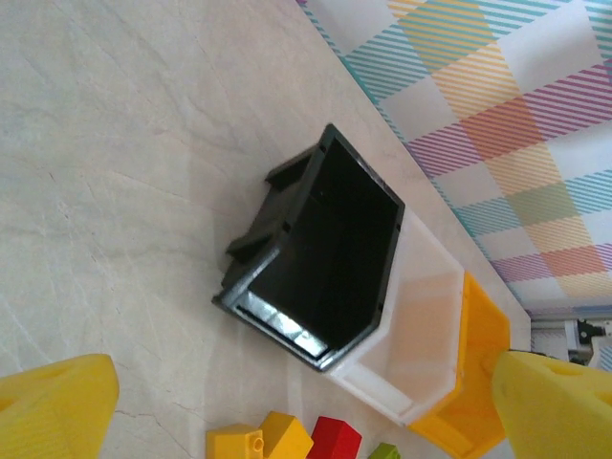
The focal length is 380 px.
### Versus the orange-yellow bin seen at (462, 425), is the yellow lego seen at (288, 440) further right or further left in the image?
left

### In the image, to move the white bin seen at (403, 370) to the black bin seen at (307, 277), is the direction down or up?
up

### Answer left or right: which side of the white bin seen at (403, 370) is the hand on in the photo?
left

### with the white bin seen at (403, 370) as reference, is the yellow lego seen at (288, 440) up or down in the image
down

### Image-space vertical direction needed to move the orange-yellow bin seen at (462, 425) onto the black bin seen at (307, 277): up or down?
up

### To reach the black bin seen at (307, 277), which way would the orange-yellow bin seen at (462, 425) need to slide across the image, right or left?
left

